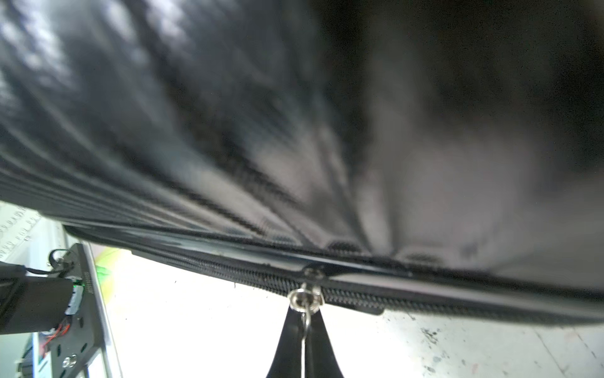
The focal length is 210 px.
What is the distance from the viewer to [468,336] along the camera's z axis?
14.9cm

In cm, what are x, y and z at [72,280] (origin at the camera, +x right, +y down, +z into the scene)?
(-34.1, 13.2, 31.8)

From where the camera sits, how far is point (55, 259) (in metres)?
0.353

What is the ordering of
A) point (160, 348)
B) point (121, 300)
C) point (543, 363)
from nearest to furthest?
point (543, 363) < point (160, 348) < point (121, 300)

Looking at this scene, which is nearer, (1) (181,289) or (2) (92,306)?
(1) (181,289)

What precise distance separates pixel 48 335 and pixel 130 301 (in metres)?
0.133

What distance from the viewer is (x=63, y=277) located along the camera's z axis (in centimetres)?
31.5

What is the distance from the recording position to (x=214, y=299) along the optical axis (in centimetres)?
23.1

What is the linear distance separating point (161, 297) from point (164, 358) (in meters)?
0.060

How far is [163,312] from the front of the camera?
0.249m

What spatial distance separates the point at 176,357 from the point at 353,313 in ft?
0.630

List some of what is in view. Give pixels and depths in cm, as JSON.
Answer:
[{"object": "slider", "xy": [305, 299], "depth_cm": 8.8}]

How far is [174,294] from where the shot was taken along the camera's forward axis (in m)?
0.252

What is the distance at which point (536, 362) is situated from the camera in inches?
5.29

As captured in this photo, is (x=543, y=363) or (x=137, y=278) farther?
(x=137, y=278)

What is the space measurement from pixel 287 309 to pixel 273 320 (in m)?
0.016

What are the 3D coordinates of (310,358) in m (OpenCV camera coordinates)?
(0.003, 0.048, 0.064)

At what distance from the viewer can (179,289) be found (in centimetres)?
25.2
